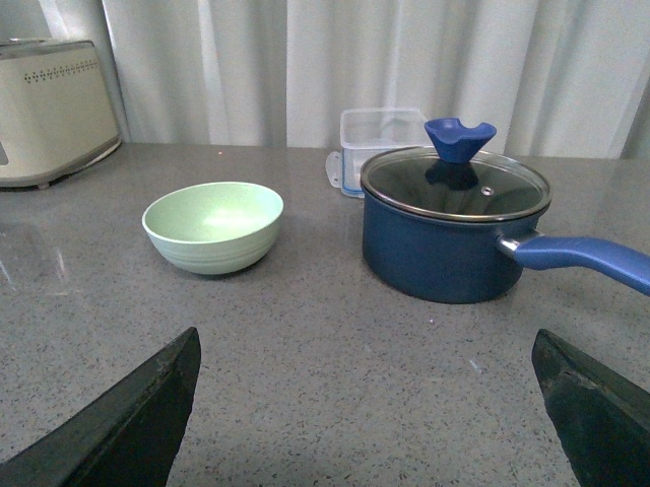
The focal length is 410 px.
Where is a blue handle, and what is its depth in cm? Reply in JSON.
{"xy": [457, 142], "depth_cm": 33.5}
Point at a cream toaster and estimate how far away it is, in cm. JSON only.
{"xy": [57, 117], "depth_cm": 57.9}
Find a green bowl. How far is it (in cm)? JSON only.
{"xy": [213, 228], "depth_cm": 44.1}
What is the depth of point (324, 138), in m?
0.744
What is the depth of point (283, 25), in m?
0.661
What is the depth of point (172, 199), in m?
0.415
